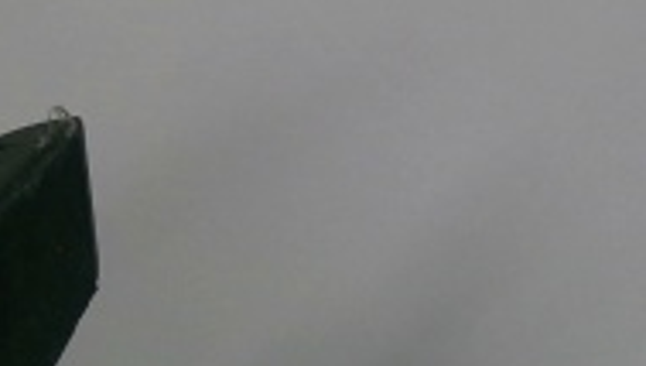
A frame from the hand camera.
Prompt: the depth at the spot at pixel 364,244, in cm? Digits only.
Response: 18.2

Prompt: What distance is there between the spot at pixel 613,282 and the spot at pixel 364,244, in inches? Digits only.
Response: 2.3

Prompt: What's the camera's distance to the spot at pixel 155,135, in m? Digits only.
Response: 0.206

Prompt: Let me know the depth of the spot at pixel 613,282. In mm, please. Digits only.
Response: 171

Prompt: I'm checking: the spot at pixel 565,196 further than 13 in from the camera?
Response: No.

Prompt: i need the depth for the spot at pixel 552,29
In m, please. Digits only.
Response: 0.216

